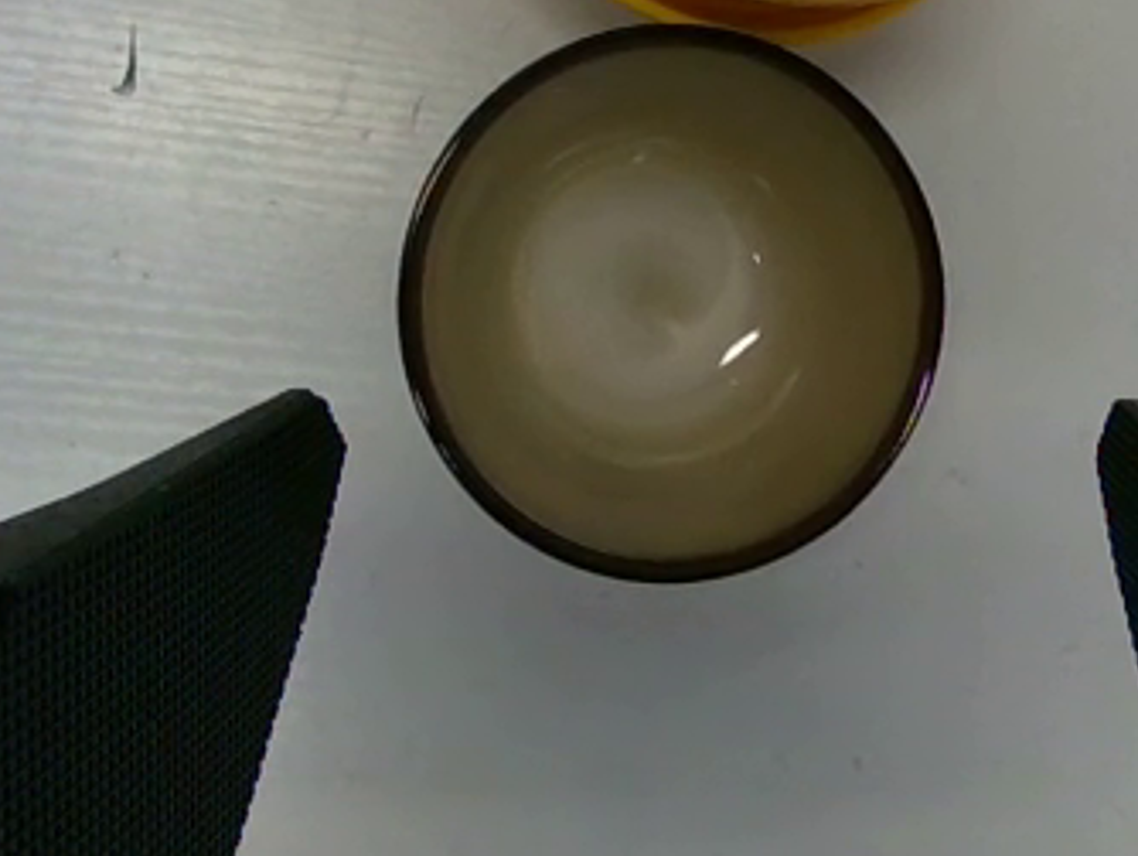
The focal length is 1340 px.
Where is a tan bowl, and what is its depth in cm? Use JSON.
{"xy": [676, 271], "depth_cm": 31.8}
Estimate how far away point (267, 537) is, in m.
0.130
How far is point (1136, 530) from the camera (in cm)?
13.6
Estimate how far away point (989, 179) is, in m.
0.351
